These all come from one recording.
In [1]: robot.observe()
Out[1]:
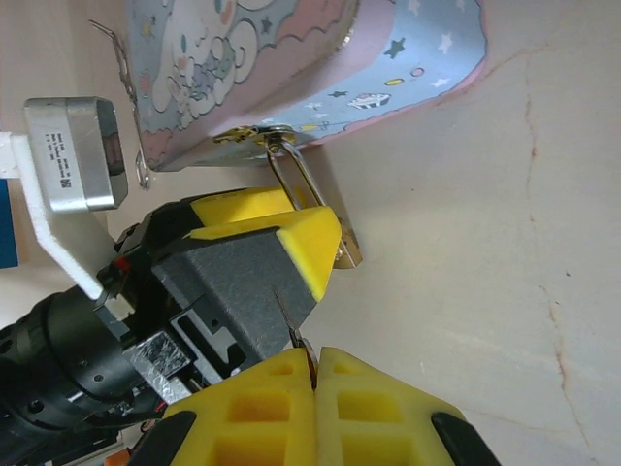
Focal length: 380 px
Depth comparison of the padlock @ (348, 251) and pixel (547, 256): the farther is the padlock @ (348, 251).
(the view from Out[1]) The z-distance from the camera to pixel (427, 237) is 169 mm.
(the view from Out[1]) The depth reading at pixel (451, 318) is 164 mm.
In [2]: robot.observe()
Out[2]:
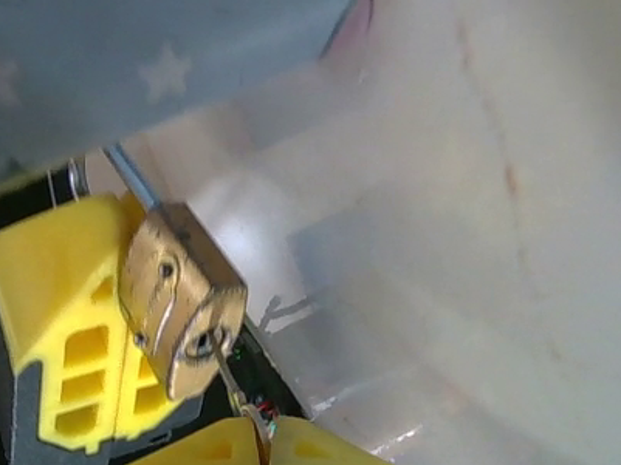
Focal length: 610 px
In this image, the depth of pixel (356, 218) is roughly 123 mm.
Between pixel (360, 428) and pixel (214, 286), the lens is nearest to pixel (214, 286).
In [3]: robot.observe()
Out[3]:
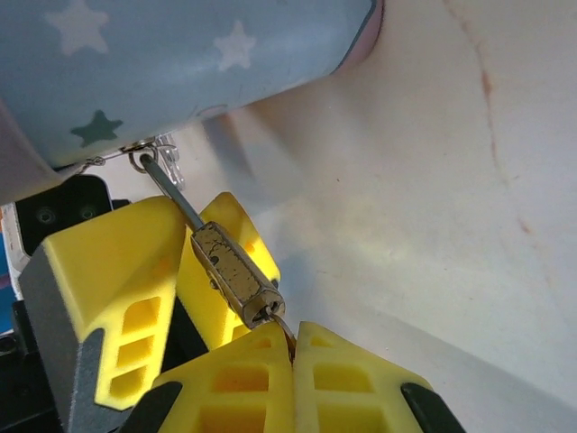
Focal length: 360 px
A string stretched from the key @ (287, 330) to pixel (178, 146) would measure 277 mm.
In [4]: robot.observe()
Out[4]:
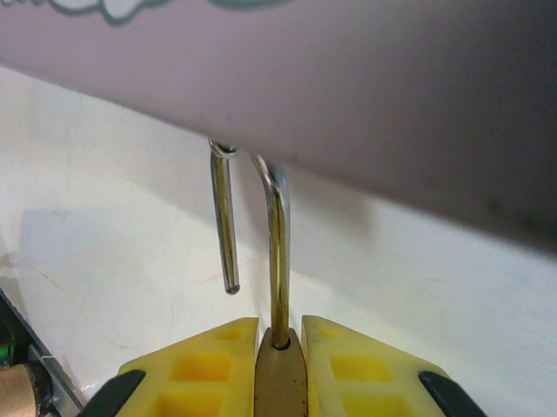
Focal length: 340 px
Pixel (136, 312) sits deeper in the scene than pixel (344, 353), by 104 mm.
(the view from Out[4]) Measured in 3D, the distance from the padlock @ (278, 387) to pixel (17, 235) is 292 mm.
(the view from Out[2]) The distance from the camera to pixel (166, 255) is 110 mm.
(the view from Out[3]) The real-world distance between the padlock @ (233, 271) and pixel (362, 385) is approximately 42 mm.
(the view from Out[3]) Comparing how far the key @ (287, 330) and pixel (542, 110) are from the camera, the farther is the key @ (287, 330).
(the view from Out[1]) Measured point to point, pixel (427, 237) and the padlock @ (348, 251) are 41 mm apart.
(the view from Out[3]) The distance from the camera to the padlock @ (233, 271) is 93 mm.
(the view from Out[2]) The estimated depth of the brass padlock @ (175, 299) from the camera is 110 mm.
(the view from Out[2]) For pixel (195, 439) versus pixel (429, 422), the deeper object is pixel (429, 422).
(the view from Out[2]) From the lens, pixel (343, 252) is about 144 mm away.
